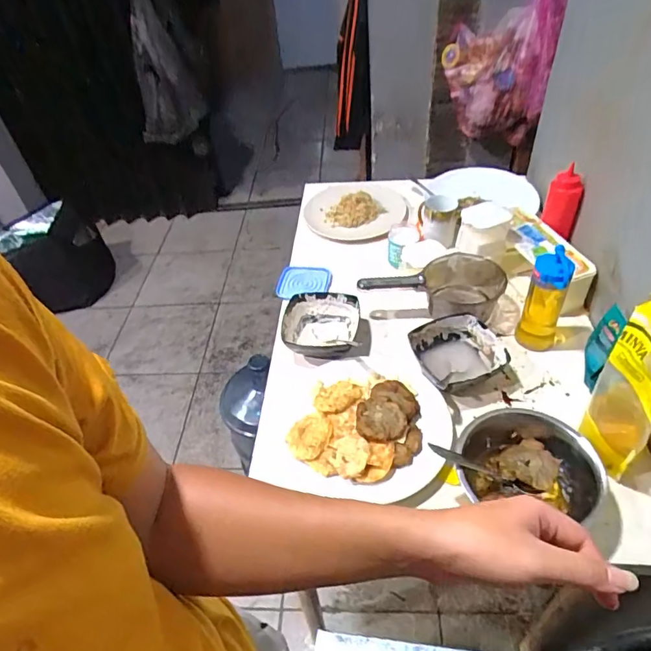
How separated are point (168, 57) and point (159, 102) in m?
0.191

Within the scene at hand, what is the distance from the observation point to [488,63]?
180.6cm

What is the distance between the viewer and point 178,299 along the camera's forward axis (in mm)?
2244

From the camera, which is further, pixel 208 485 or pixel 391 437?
pixel 391 437

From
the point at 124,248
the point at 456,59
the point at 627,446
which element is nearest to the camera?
the point at 627,446

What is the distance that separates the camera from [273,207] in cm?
259.4

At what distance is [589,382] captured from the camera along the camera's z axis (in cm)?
80.5

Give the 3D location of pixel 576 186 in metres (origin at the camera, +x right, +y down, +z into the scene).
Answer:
(0.481, -0.267, 0.931)

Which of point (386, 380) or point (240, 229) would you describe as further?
point (240, 229)

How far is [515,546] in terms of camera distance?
1.029ft

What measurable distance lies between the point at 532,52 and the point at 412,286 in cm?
136.0

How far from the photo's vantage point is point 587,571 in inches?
12.22

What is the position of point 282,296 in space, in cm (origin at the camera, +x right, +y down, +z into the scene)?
(-9.1, -6.1, 102.7)

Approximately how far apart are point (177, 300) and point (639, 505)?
1.970 m

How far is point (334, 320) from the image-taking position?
94.3 centimetres

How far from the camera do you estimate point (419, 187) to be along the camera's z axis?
4.282 ft

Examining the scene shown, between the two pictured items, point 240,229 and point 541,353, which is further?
point 240,229

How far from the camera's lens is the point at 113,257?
232.3cm

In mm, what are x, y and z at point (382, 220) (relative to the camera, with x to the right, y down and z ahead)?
(142, -261, 1212)

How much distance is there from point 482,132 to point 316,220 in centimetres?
115.9

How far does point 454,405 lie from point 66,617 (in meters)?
0.683

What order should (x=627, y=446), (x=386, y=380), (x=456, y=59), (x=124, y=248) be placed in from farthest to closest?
1. (x=124, y=248)
2. (x=456, y=59)
3. (x=386, y=380)
4. (x=627, y=446)

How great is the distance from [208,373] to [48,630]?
1.664m
